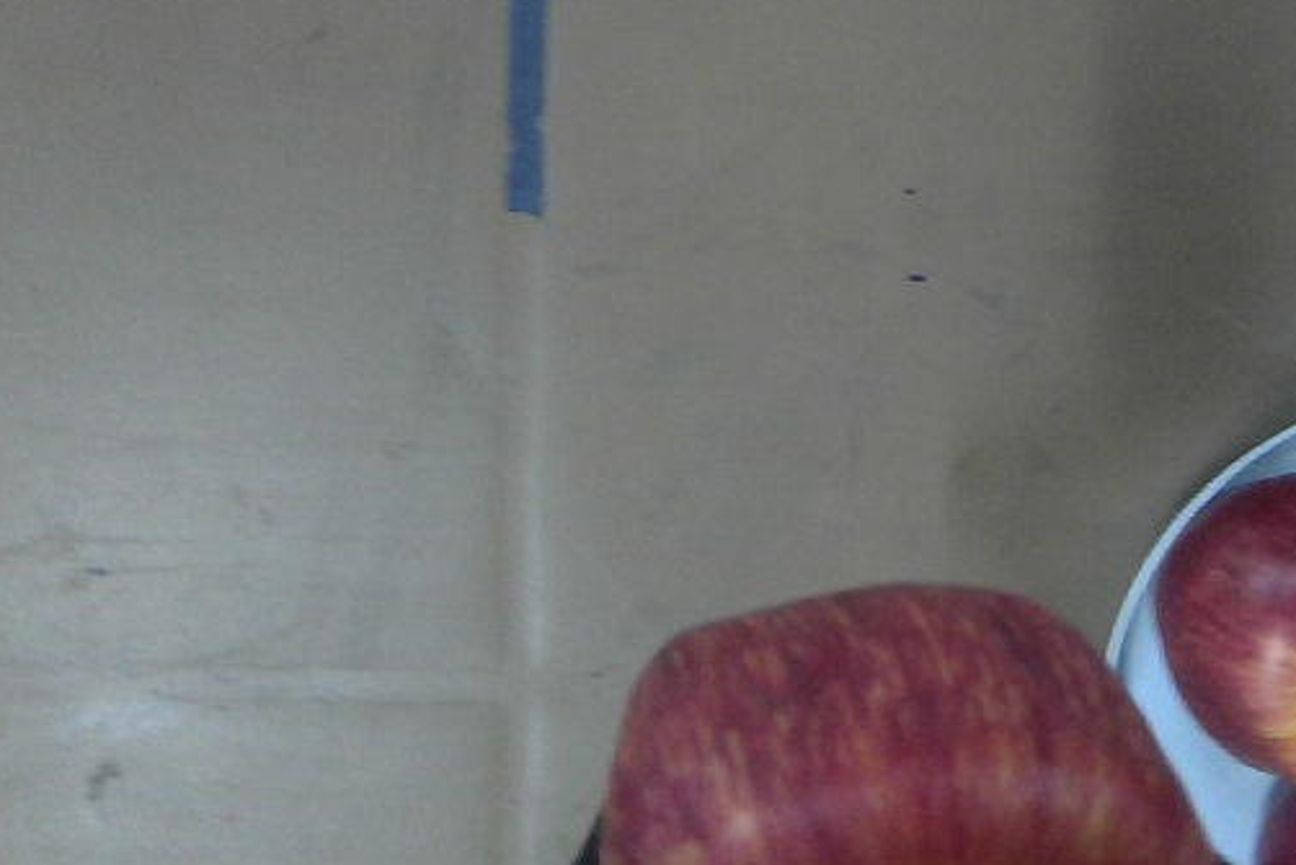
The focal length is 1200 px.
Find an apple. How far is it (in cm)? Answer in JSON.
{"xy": [884, 788], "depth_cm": 11.9}
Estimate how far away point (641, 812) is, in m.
0.12
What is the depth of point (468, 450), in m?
0.33
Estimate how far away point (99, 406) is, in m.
0.33
